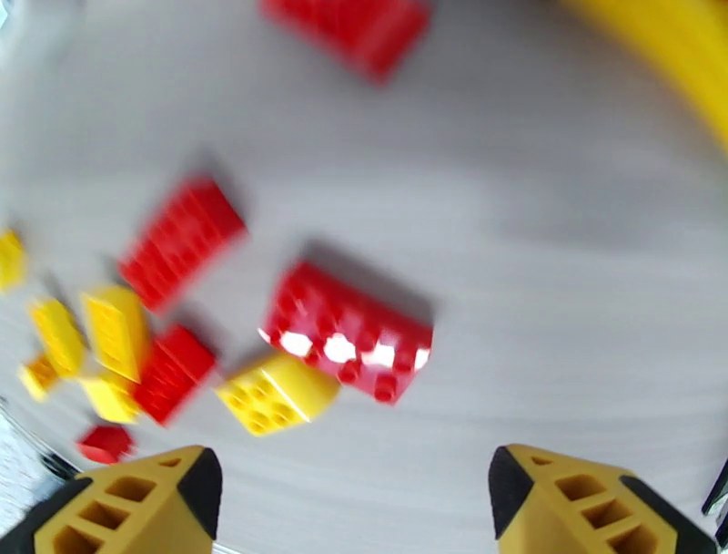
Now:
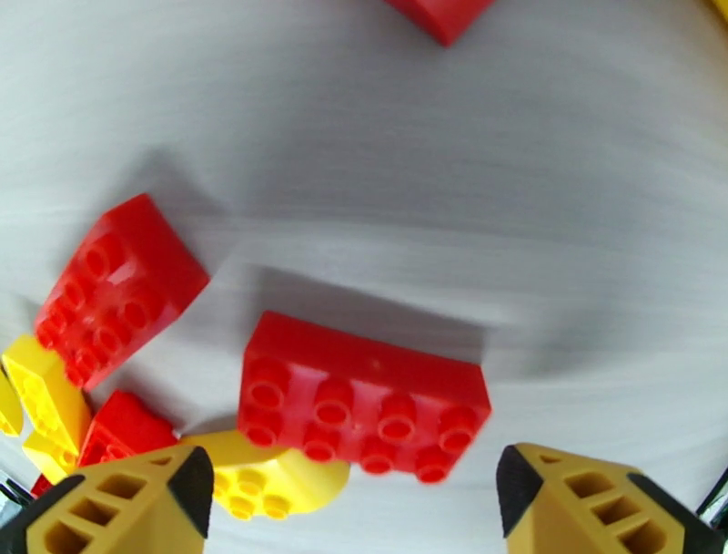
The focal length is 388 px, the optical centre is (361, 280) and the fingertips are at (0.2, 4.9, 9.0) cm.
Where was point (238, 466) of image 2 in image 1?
[258, 375]
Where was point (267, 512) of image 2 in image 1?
[276, 421]
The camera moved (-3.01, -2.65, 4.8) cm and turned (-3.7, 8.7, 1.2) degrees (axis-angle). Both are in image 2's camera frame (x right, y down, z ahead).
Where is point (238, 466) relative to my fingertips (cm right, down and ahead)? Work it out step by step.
In image 1: (258, 375)
Lens distortion: too large to triangulate
Depth ~ 10.7 cm
Right of the camera ~ -3.9 cm
Down from the camera ~ 5.9 cm
Offset = (right, down, depth) - fingertips = (-3.9, 5.9, 10.7) - (0.2, 4.9, 9.0) = (-4.1, 1.0, 1.7) cm
Is that point where the fingertips would close? maybe
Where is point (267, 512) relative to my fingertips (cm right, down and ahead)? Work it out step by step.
In image 1: (276, 421)
Lens distortion: too large to triangulate
Depth ~ 11.3 cm
Right of the camera ~ -3.3 cm
Down from the camera ~ 8.1 cm
Offset = (right, down, depth) - fingertips = (-3.3, 8.1, 11.3) - (0.2, 4.9, 9.0) = (-3.5, 3.2, 2.3) cm
Is that point where the fingertips would close? no
